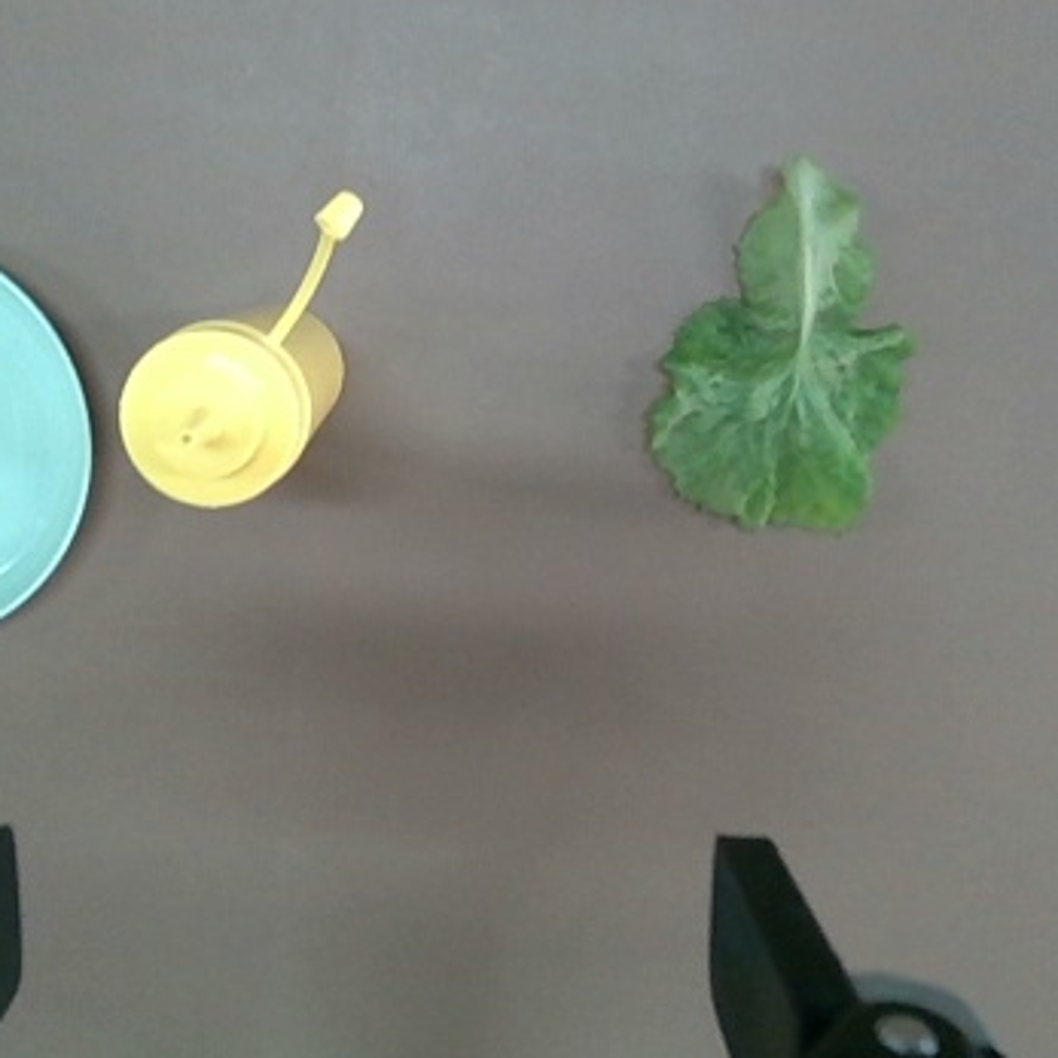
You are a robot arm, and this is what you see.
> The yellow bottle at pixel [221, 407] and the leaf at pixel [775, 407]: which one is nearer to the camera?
the yellow bottle
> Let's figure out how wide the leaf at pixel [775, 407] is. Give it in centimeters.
10.4 centimeters
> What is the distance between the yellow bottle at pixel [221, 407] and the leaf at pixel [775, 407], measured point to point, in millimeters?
277 millimeters
